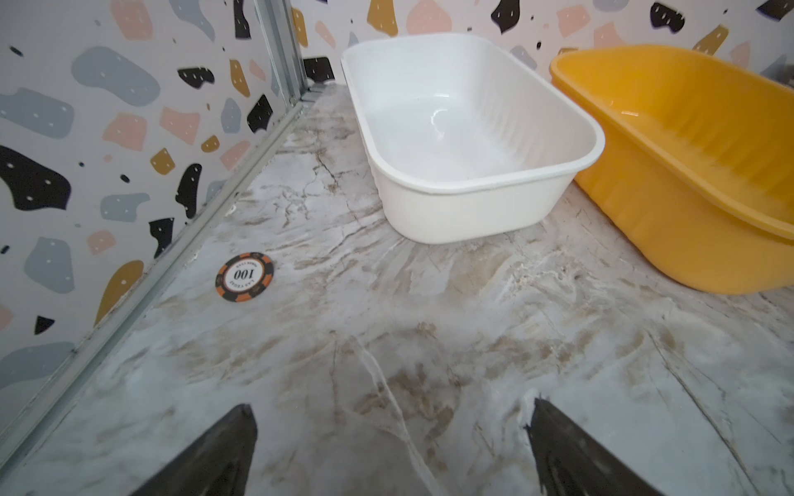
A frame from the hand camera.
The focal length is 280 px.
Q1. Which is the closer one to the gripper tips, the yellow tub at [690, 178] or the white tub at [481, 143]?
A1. The yellow tub.

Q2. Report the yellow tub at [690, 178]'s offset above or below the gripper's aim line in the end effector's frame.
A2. 2.1 inches up.

